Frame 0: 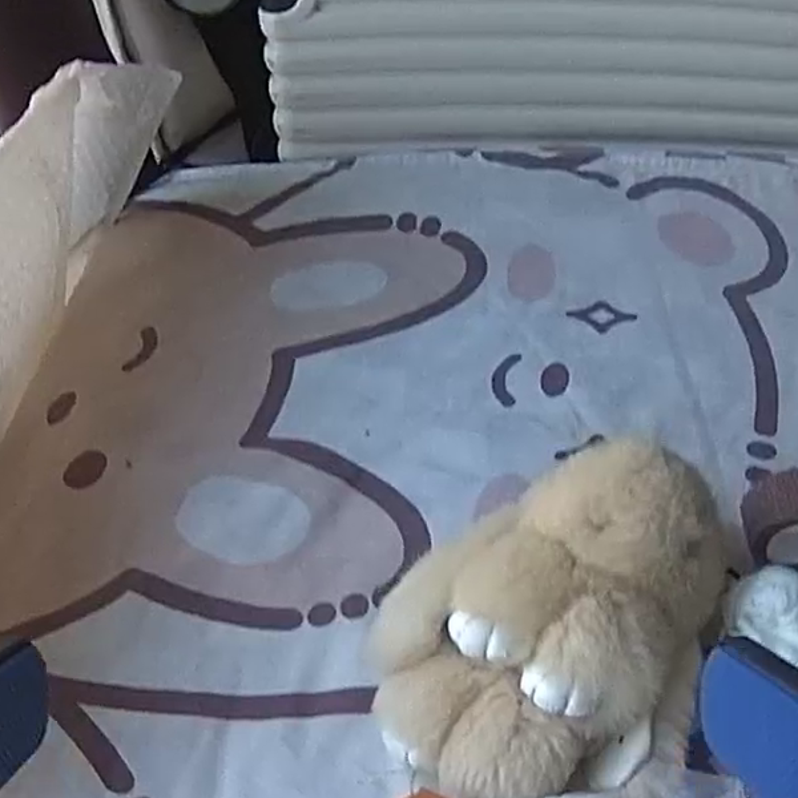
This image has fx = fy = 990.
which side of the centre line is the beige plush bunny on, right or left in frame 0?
right
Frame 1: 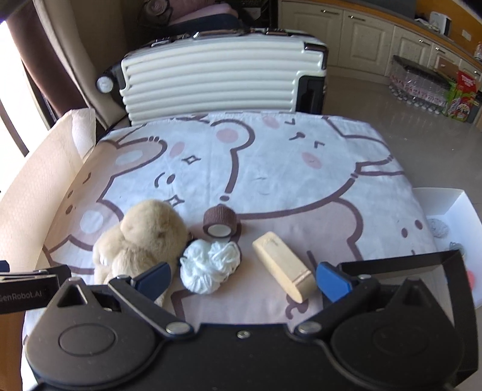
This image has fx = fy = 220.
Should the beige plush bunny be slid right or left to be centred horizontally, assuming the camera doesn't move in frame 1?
right
